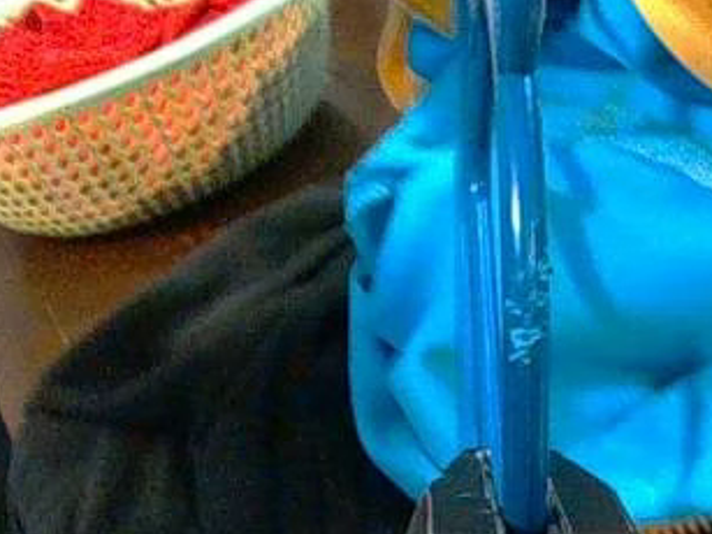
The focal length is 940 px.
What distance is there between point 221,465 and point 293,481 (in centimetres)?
2.3

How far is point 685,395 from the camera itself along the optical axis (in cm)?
23.9

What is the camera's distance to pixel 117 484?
291 millimetres

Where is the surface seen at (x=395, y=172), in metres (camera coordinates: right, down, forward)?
(0.013, -0.030, 0.308)

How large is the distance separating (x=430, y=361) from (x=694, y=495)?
0.251 ft

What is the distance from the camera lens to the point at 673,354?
0.809 feet

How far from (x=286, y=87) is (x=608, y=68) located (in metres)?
0.246

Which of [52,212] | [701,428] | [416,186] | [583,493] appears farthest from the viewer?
[52,212]

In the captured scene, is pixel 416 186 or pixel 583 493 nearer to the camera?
pixel 583 493

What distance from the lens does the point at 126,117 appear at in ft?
1.500

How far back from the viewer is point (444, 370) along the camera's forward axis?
24.7 cm

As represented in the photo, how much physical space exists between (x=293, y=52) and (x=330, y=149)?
0.180ft

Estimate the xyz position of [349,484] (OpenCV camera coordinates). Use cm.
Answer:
(-0.2, 6.5, 27.4)

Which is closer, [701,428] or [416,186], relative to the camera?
[701,428]

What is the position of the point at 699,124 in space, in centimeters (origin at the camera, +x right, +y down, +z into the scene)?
(10.0, -4.1, 26.8)

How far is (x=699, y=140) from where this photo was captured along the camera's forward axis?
0.263 meters

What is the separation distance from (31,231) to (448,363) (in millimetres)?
345

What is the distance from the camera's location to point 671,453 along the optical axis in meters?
0.227

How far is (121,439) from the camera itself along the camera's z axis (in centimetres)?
30.0

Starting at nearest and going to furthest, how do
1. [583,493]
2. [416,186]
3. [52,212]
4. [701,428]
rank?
[583,493]
[701,428]
[416,186]
[52,212]

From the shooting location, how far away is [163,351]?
33.2 centimetres

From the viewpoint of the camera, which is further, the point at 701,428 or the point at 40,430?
the point at 40,430

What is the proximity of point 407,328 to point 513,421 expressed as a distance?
0.196 metres
